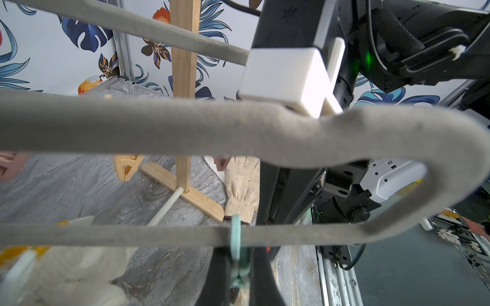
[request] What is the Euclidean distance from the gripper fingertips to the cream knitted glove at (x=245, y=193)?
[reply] about 35.1 cm
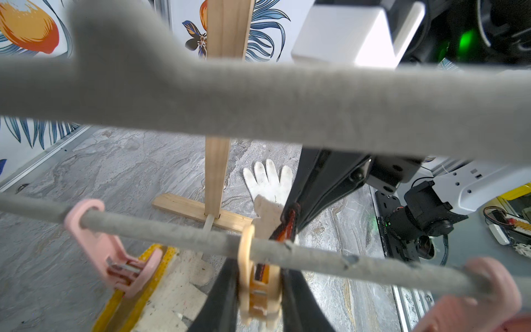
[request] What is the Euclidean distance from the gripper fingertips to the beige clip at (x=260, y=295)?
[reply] about 1.4 cm
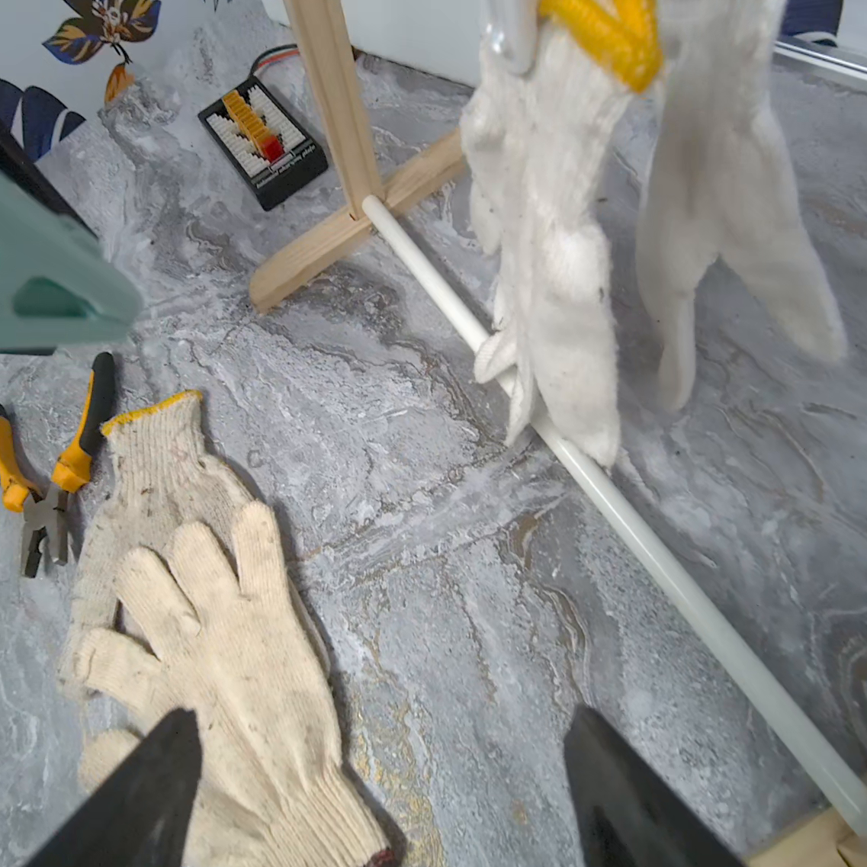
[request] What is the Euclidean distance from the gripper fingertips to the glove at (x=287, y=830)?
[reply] about 20.7 cm
